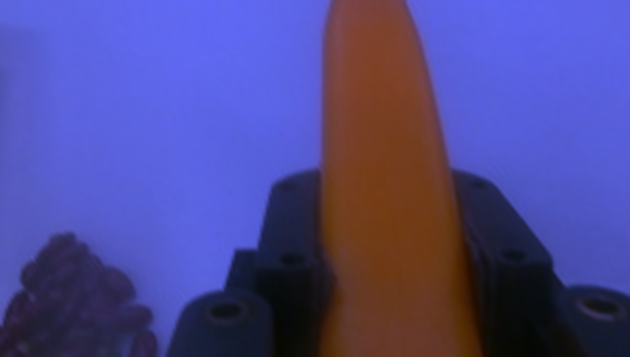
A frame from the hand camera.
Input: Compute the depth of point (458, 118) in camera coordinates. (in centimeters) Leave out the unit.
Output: 22.6
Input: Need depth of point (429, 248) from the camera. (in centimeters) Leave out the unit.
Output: 8.5
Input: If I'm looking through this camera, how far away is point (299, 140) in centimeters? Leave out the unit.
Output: 22.6
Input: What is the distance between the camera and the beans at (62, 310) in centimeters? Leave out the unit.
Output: 17.5
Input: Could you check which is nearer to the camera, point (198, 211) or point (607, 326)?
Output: point (607, 326)
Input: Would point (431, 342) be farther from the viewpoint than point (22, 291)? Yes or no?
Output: no
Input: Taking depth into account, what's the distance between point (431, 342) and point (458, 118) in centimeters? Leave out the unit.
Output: 16.2
